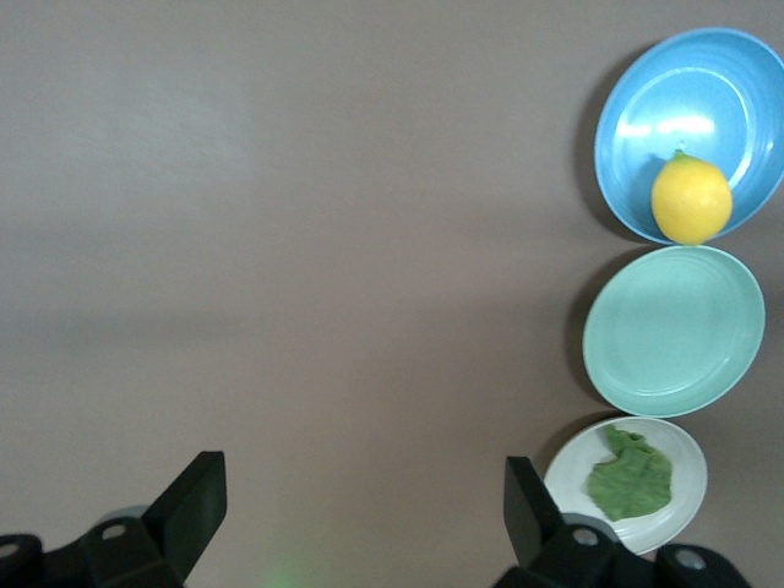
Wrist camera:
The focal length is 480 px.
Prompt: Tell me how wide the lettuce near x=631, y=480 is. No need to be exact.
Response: 10 centimeters.

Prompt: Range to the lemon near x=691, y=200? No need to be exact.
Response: 43 centimeters.

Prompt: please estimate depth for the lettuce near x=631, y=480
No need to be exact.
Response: 55 centimeters.

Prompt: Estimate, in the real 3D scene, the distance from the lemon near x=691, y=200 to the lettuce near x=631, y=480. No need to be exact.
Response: 33 centimeters.

